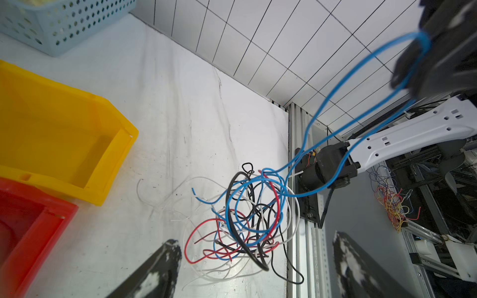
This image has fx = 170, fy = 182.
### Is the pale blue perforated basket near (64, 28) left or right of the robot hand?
left

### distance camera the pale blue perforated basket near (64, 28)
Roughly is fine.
approx. 28 cm

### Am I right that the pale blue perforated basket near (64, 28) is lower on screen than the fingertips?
no

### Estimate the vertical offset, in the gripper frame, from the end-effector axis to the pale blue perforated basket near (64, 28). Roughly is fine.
up: 13 cm

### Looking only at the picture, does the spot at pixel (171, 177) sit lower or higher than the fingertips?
higher

